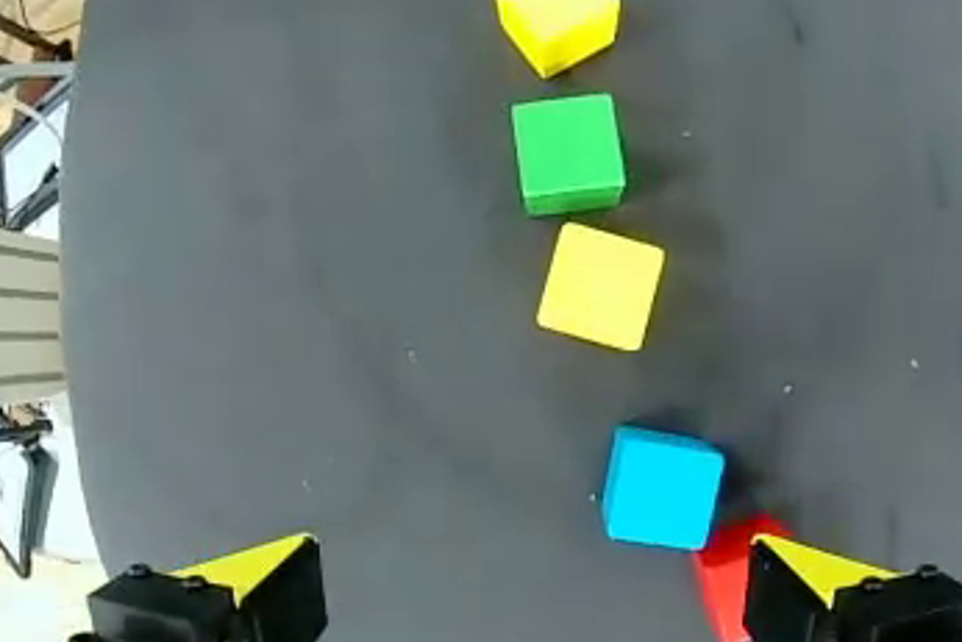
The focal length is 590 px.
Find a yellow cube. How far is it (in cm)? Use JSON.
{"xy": [601, 287], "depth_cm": 16.1}
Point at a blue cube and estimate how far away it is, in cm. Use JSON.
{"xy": [663, 482], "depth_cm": 16.3}
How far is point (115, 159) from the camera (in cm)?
19.7
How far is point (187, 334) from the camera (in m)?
0.196
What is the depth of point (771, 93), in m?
0.191
